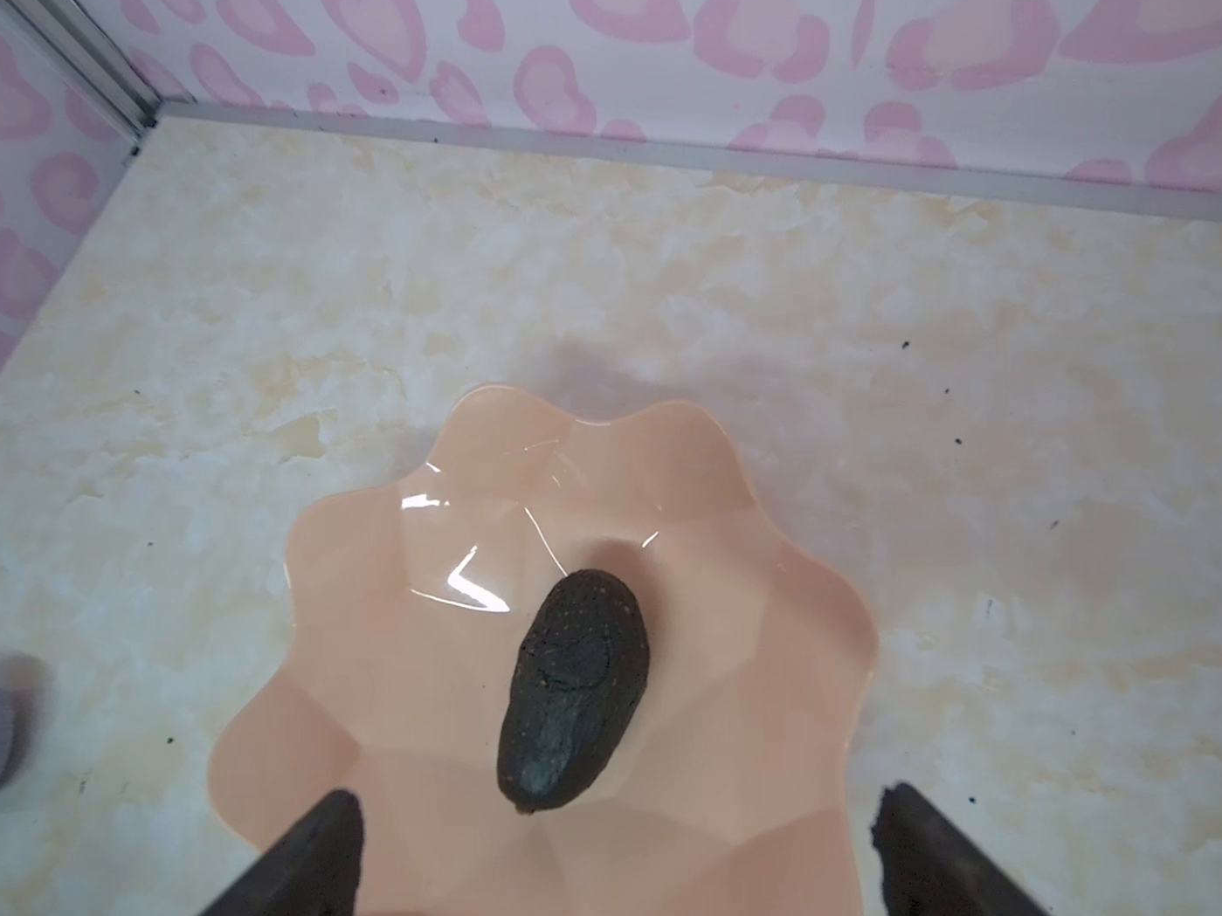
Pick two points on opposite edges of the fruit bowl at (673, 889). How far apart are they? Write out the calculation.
Real size ≈ 23.5 cm
Edge pixels: (264, 686), (855, 722)
Size in pixels = sqrt((855 - 264)^2 + (722 - 686)^2) = 592 px
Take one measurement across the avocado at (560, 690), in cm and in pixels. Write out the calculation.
Real size ≈ 4.8 cm
Edge pixels: (514, 669), (628, 721)
Size in pixels = sqrt((628 - 514)^2 + (721 - 669)^2) = 125 px
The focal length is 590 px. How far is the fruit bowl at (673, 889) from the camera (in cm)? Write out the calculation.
Distance = focal length * real size / size in pixels = 590 * 23.5 / 592 = 23.4 cm
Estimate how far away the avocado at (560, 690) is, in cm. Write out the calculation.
Distance = focal length * real size / size in pixels = 590 * 4.8 / 125 = 22.7 cm
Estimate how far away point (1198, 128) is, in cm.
29.9
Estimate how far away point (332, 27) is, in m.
0.40
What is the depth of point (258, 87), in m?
0.48
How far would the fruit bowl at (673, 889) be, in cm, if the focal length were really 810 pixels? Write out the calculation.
Distance = focal length * real size / size in pixels = 810 * 23.5 / 592 = 32.2 cm
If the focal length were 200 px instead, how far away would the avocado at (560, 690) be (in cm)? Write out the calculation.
Distance = focal length * real size / size in pixels = 200 * 4.8 / 125 = 7.7 cm
